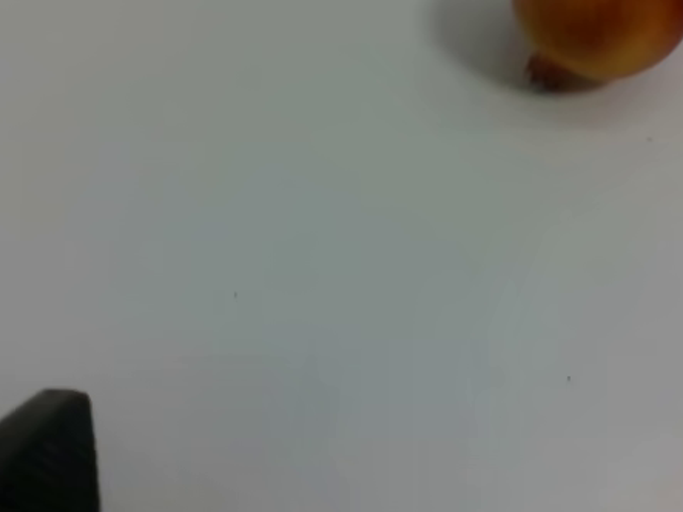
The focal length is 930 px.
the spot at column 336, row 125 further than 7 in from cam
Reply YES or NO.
YES
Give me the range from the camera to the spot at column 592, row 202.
The camera sees the spot at column 592, row 202 at a depth of 15.2 in.
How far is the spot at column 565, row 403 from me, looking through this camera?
The image puts the spot at column 565, row 403 at a depth of 13.6 in.
